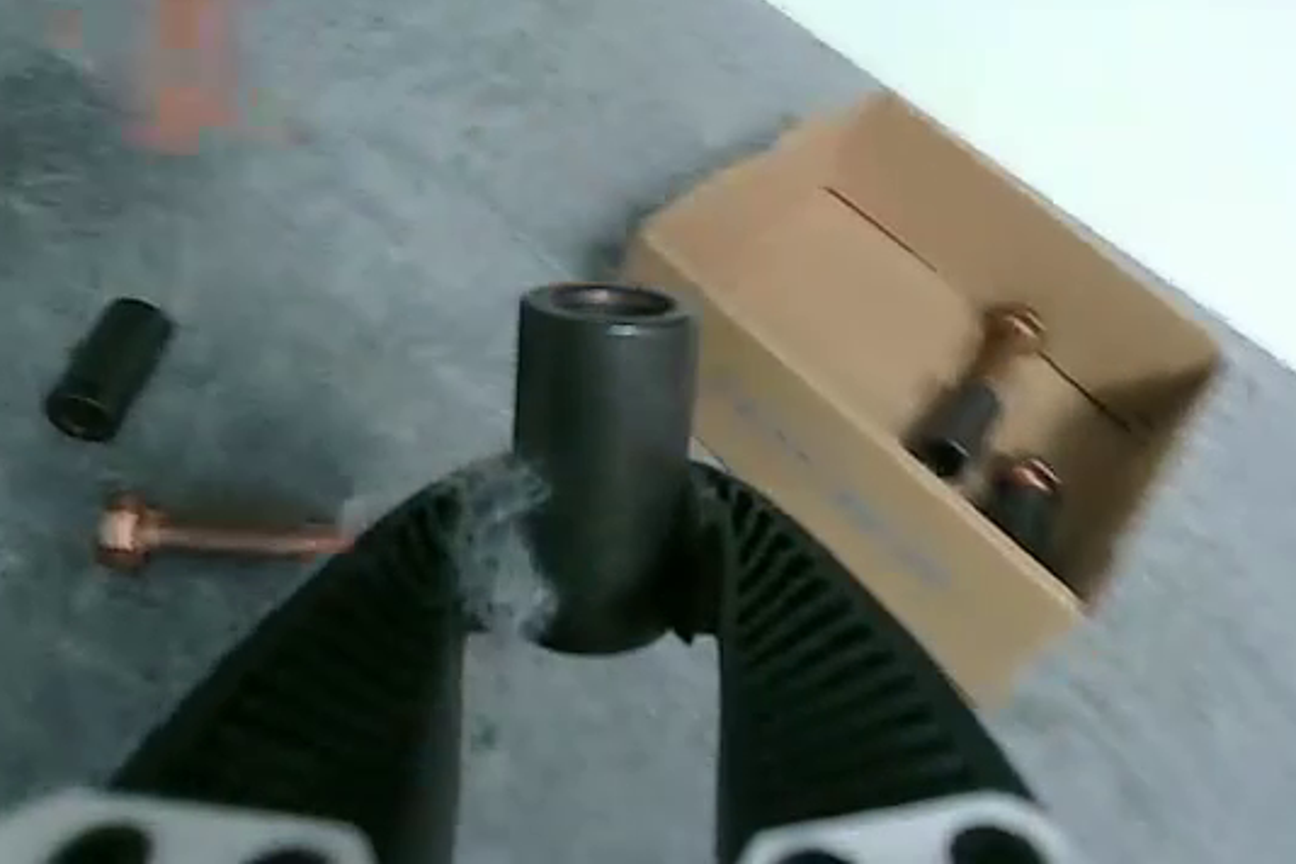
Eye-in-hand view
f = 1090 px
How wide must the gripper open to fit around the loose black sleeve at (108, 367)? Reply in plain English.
The true width of the loose black sleeve at (108, 367) is 0.019 m.
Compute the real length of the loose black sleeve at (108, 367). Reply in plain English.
Based on the photo, the length of the loose black sleeve at (108, 367) is estimated at 0.039 m.
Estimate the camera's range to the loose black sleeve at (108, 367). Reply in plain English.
The camera sees the loose black sleeve at (108, 367) at a depth of 0.271 m.
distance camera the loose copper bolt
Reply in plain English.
The loose copper bolt is at a depth of 0.256 m.
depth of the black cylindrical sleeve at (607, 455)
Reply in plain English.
The black cylindrical sleeve at (607, 455) appears at a camera distance of 0.104 m.
